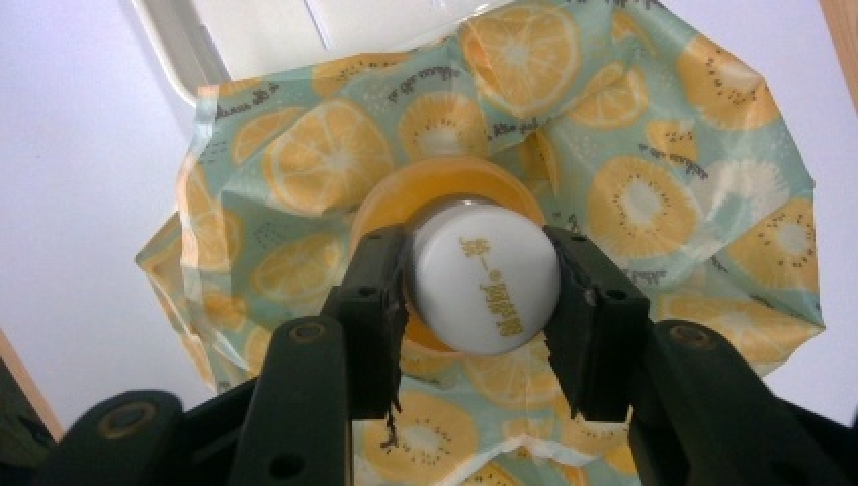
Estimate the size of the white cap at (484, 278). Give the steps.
Real size ≈ 3.1 cm
Edges: (409, 278), (559, 278)
Size in the image = 559 - 409 = 150 px
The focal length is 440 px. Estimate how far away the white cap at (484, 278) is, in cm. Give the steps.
Depth = focal length * real size / size in the image = 440 * 3.1 / 150 = 9.1 cm
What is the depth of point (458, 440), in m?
0.184
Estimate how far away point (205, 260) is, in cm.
18.9
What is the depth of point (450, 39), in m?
0.187
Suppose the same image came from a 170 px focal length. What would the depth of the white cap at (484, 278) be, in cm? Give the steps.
Depth = focal length * real size / size in the image = 170 * 3.1 / 150 = 3.5 cm
